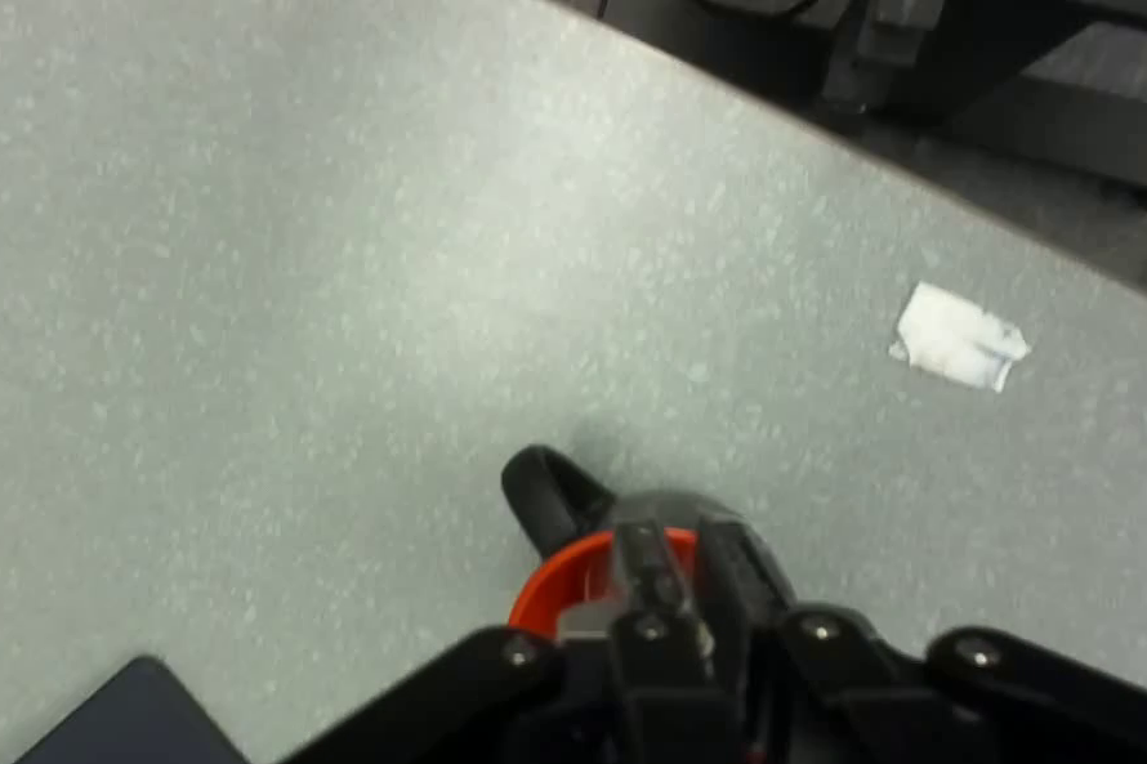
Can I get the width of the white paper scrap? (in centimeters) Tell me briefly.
Probably around 2.5cm.
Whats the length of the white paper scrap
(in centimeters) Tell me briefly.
3.8cm end to end.
